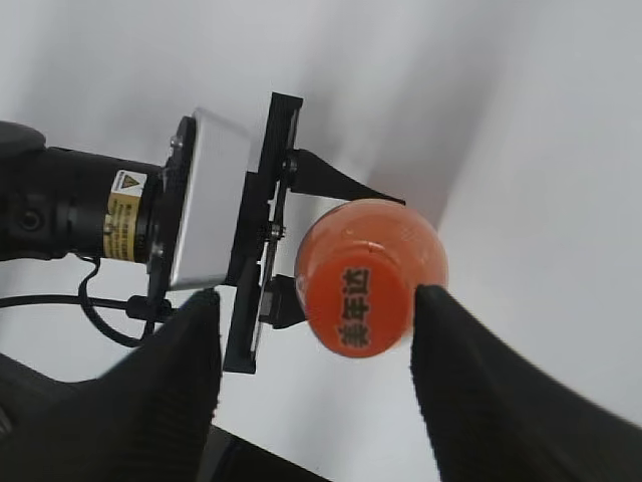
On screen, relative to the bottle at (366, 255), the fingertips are lower.
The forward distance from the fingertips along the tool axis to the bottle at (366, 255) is 2 cm.
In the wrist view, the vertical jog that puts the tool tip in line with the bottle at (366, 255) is 1 cm up.
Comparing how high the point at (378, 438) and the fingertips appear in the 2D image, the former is lower.
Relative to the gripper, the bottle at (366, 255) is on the right.
